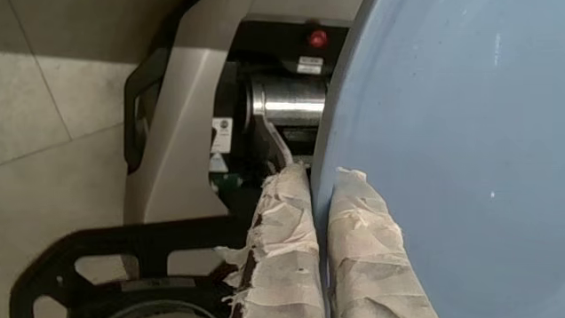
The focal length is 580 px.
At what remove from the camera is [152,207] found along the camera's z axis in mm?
915

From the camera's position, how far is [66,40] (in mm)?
1034

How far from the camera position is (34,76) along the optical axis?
40.80 inches

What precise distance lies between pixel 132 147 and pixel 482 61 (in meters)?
0.820

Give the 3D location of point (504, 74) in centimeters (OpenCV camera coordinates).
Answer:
(6.3, -2.4, 16.8)

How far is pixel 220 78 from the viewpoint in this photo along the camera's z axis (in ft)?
3.035

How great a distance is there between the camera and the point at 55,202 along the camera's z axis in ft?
3.685

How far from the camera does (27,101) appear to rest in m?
1.048

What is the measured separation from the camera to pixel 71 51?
41.03 inches

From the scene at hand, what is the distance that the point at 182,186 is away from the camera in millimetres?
930

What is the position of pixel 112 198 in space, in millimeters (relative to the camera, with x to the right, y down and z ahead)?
(-344, 81, 1155)

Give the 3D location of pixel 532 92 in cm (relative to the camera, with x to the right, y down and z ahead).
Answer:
(7.4, -1.9, 17.5)

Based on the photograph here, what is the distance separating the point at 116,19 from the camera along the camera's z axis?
1.049 metres
